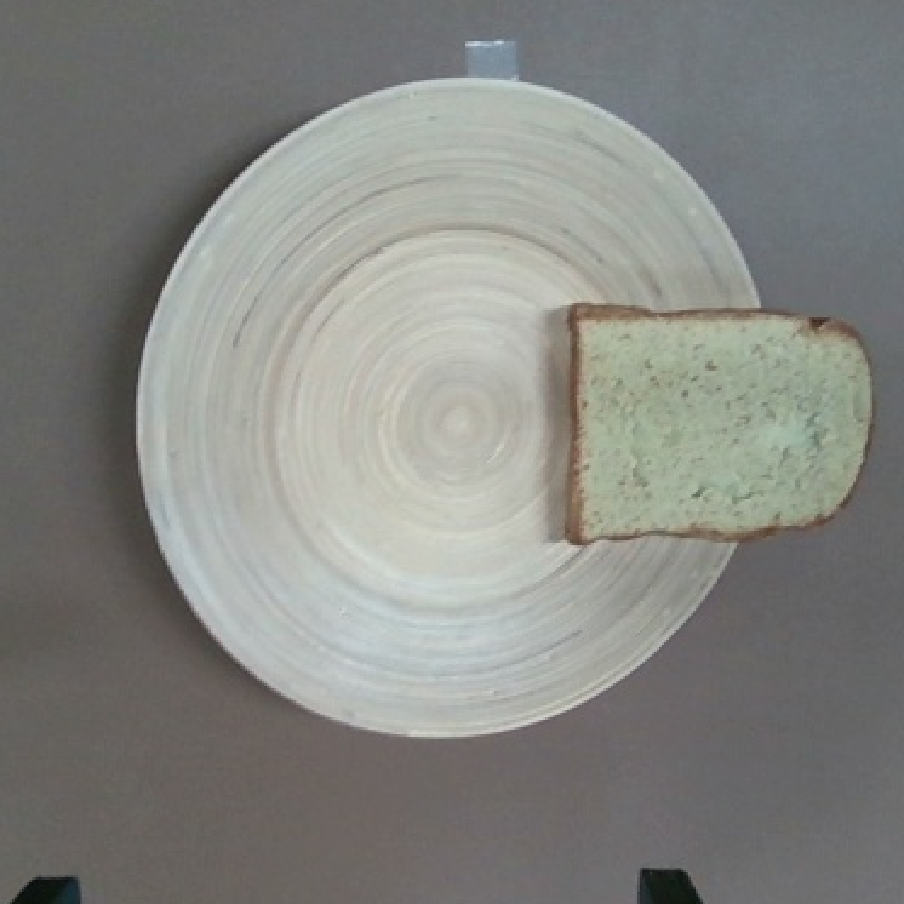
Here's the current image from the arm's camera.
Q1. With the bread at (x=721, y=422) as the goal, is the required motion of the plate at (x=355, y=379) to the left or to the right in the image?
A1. right

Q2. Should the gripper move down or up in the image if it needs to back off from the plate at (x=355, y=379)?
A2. down

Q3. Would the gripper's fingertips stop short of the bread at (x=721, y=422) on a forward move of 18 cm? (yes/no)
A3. yes

